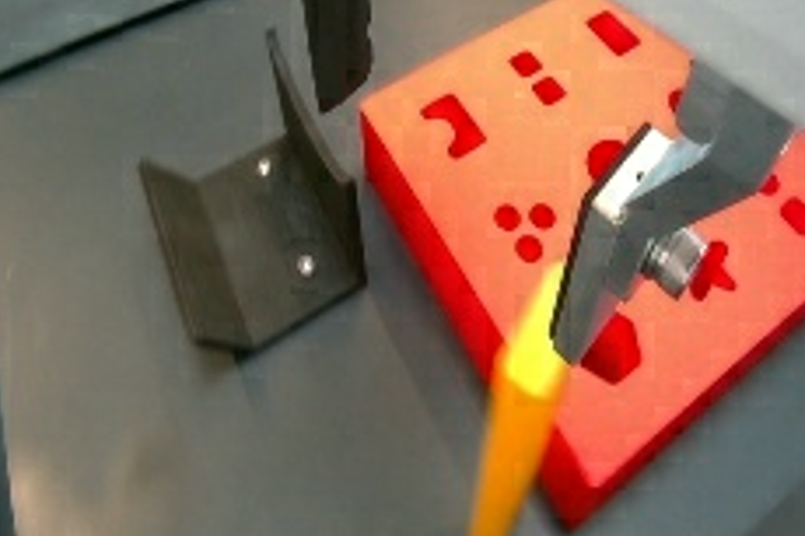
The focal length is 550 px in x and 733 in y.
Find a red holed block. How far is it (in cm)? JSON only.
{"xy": [484, 159], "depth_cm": 33.3}
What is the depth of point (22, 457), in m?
0.307
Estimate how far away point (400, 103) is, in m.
0.355
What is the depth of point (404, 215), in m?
0.352
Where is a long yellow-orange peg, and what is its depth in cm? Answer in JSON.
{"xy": [530, 373], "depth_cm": 15.7}
